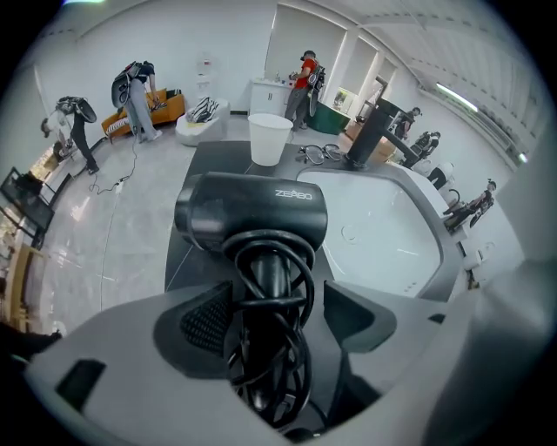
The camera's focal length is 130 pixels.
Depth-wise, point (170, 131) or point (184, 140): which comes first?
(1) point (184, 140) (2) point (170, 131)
1
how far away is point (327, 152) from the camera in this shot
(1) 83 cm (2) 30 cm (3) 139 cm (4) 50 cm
2
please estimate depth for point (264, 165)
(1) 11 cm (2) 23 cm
2
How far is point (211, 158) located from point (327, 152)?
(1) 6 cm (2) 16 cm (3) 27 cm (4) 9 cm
3
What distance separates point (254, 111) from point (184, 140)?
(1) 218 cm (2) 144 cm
2
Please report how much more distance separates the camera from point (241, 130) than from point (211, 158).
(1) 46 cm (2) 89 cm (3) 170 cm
3
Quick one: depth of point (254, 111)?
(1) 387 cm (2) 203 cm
2
